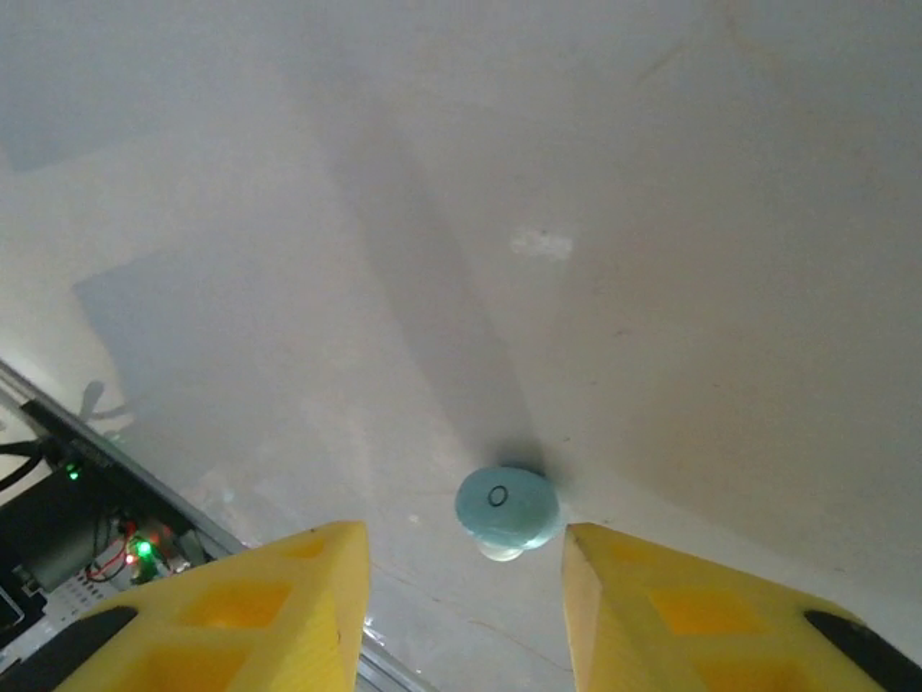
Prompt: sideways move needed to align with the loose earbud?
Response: Right: 0.8 centimetres

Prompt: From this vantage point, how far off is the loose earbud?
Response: 10.6 centimetres

